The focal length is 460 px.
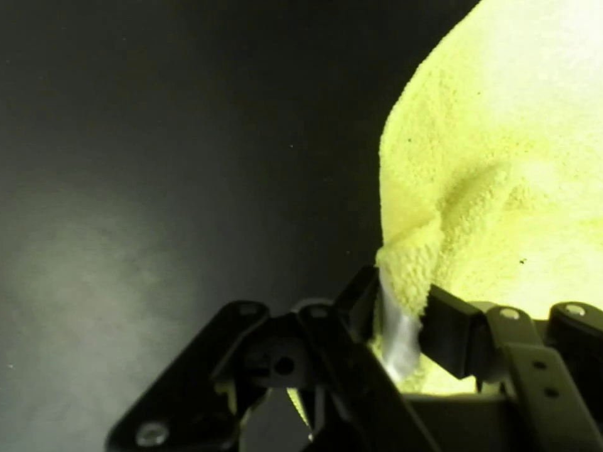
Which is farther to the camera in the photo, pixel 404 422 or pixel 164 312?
pixel 164 312

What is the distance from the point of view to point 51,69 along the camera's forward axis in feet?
0.847

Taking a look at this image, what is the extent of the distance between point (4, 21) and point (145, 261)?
0.155 metres

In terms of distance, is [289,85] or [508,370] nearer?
[508,370]

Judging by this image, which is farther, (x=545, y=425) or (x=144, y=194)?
(x=144, y=194)

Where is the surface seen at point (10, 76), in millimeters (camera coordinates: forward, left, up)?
(261, 165, 85)

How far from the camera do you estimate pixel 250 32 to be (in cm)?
24.5

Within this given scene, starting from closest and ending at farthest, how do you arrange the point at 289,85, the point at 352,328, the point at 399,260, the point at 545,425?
the point at 545,425 < the point at 352,328 < the point at 399,260 < the point at 289,85

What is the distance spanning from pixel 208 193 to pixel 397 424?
0.200 m

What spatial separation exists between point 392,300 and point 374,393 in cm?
5.8

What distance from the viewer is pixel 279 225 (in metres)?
0.256

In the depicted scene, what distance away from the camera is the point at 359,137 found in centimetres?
24.6

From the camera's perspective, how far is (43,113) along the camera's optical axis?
0.262 m

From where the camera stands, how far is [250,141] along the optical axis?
9.92 inches

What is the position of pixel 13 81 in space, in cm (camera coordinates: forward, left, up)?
(26.1, 16.3, 8.2)

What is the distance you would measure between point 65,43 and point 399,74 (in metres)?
0.184

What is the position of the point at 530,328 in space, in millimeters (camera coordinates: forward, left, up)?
(117, -58, -26)

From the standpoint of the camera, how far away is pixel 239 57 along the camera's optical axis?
9.73 inches

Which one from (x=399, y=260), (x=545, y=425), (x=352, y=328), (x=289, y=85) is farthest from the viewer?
(x=289, y=85)

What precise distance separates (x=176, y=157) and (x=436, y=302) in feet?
0.571

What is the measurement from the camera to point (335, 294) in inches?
10.09

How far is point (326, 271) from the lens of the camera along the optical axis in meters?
0.256

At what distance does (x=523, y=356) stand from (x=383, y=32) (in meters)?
0.189
